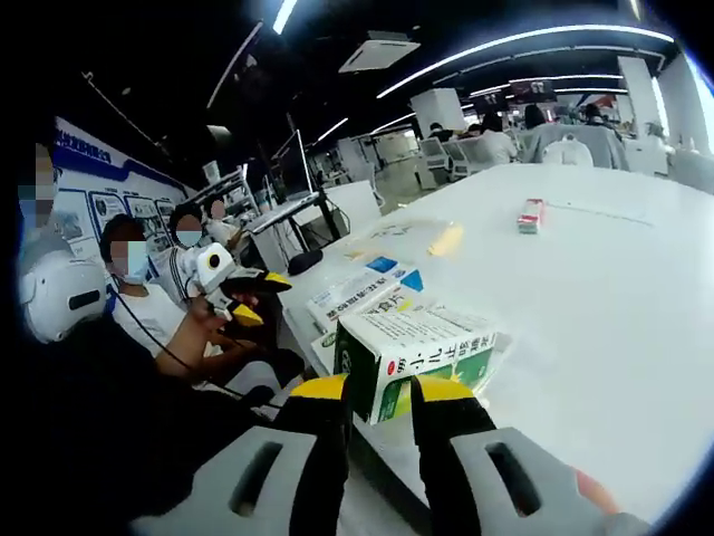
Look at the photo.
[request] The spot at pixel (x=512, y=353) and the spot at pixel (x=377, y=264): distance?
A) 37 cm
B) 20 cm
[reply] B
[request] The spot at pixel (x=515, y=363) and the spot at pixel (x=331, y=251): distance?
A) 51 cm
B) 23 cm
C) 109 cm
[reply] A
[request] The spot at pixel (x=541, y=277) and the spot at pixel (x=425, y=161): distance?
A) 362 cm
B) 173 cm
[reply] A
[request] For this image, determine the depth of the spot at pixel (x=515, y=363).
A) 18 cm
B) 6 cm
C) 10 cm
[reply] A
